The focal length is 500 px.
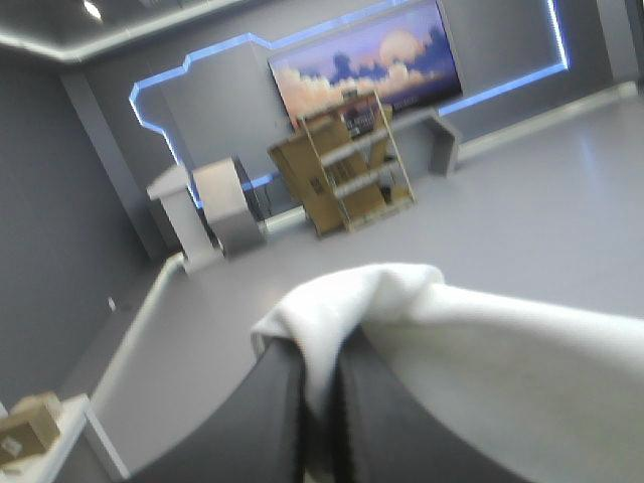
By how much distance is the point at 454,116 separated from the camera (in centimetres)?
531.1

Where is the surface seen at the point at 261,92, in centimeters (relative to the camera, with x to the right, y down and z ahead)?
(-59.8, -131.7, 525.2)

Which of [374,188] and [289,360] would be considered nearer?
[289,360]

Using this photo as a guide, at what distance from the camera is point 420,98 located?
17.042ft

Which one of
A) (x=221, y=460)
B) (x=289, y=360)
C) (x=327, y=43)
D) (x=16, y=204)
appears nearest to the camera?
(x=221, y=460)

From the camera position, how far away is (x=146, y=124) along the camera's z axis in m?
5.437

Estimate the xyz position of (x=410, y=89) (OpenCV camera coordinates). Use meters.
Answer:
(0.954, -1.325, 5.166)

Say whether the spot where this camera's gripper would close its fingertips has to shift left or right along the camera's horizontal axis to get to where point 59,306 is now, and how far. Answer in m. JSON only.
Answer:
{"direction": "left", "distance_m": 1.800}

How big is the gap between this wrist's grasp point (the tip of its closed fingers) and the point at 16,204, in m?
3.966

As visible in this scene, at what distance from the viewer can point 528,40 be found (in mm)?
5205

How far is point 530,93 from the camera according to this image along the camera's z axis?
5308 mm

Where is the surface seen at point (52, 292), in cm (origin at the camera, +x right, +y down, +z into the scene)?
(-183.8, 52.5, 348.7)

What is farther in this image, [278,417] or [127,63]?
[127,63]

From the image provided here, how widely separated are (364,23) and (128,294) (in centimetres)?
351.3

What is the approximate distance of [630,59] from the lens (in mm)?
5092

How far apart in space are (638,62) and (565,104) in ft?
2.476

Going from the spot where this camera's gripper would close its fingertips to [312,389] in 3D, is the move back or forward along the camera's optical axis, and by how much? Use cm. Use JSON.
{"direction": "back", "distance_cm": 2.4}

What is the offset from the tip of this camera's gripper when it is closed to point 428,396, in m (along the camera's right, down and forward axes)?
(0.027, 0.015, 0.009)

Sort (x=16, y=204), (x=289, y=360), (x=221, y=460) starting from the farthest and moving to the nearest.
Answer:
(x=16, y=204)
(x=289, y=360)
(x=221, y=460)

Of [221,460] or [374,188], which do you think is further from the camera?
[374,188]

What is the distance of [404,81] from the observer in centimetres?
514.3

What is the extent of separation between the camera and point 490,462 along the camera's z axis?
0.062 meters

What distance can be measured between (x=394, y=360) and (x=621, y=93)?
607.0cm

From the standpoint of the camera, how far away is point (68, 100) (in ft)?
17.468

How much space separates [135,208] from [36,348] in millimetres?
2797

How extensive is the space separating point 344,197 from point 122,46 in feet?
9.169

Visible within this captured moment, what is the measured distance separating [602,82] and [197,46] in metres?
4.254
